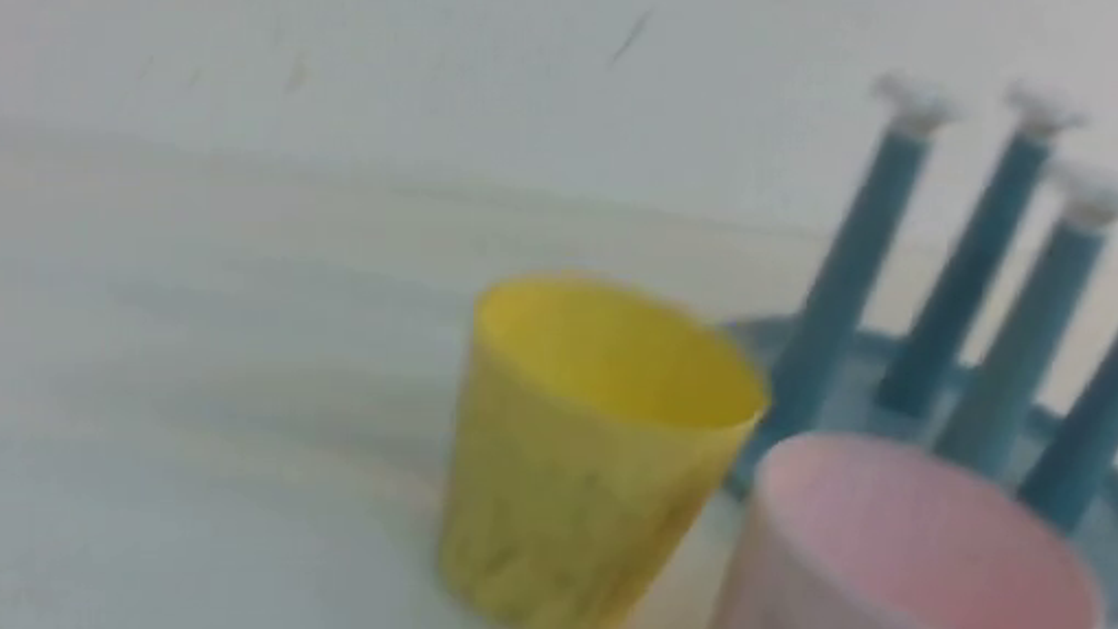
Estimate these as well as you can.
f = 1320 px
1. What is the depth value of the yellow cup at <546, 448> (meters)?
0.318 m
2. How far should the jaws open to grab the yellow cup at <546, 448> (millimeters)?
67 mm
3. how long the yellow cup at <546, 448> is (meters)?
0.098 m
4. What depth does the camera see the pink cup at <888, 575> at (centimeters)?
33.4 cm
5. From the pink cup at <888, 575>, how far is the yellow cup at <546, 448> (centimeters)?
9.3 cm
